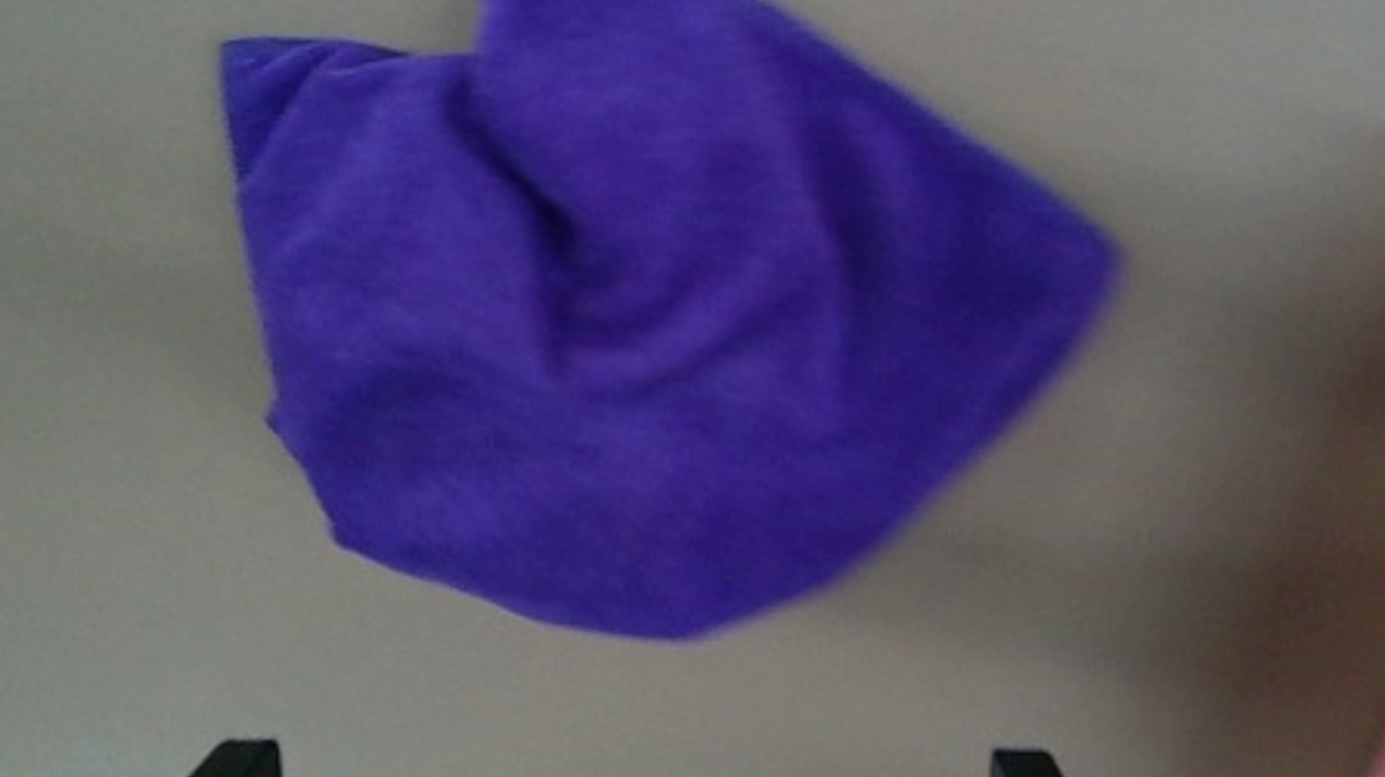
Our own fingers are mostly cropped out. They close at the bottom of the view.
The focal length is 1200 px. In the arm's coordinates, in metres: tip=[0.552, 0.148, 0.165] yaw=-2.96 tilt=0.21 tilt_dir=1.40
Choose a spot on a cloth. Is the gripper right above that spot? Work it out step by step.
Cloth: at (627, 332)
Where the gripper would land: (718, 398)
Offset right in the picture: about -0.021 m
Offset up in the picture: about 0.021 m
Picture right, in the arm's axes = (cos(yaw), sin(yaw)) = (cos(-2.96), sin(-2.96)) = (-0.984, -0.181)
Picture up, in the arm's axes = (-sin(yaw), cos(yaw)) = (0.181, -0.984)
Move = offset right * picture right + offset up * picture up = -0.021 * (-0.984, -0.181) + 0.021 * (0.181, -0.984) = (0.024, -0.017) m
Target = tip + move = (0.552, 0.148) + (0.024, -0.017) = (0.576, 0.131) m
Distance to move = sqrt(0.024^2 + (-0.017)^2) = 0.029 m
Lined up (within 0.02 m)? 0.029 >= 0.02, so no
